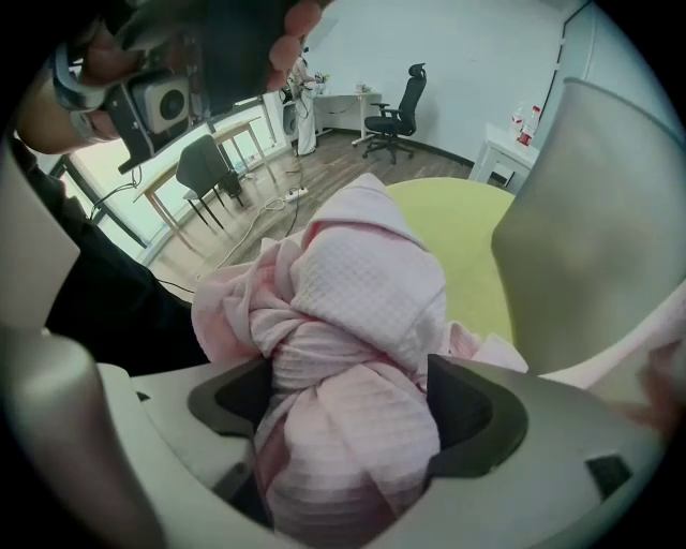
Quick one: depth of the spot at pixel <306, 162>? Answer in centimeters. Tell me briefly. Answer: That's 186cm.
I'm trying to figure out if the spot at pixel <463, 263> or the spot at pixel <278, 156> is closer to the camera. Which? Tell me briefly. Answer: The spot at pixel <463, 263>, by the look of it.
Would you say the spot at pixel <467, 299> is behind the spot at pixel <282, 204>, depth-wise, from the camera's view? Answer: no
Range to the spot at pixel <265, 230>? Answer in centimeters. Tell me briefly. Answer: The camera is 134cm from the spot at pixel <265, 230>.
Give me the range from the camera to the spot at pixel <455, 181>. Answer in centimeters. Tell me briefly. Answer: Depth: 28cm.
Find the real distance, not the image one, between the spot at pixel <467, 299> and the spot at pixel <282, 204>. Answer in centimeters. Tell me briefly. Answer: Around 168cm, point to point.
